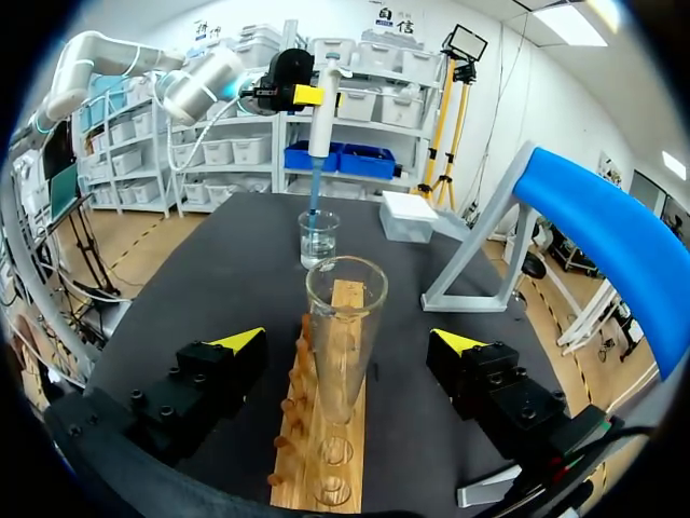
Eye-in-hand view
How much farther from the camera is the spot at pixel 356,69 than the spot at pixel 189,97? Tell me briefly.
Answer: By about 0.95 m.
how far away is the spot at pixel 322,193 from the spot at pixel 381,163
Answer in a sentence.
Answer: It comes to 0.61 m.
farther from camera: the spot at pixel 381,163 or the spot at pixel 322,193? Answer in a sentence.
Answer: The spot at pixel 322,193 lies farther out.
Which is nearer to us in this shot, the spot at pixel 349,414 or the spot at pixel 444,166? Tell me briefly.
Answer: Looks like the spot at pixel 349,414.
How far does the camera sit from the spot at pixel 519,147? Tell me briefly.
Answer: Looks like 1.88 m.
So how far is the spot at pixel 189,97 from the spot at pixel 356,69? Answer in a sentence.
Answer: They're about 1.42 m apart.
